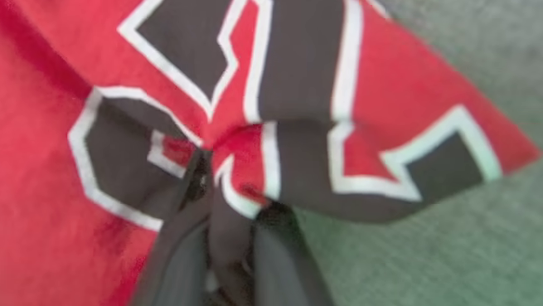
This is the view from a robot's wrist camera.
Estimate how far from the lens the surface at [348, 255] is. ~11.1 centimetres.
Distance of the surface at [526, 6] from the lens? ~9.6 centimetres.
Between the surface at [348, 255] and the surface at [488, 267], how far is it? ~3.2 centimetres.
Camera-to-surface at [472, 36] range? ~9.9 centimetres.
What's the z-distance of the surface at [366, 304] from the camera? ~11.0 centimetres.
